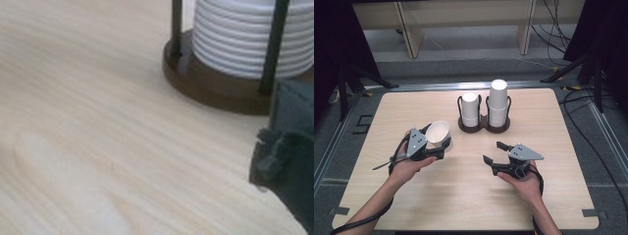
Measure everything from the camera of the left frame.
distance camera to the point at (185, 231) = 19.0 centimeters
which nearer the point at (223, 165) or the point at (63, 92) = The point at (223, 165)
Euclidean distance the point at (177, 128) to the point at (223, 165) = 3.5 centimeters
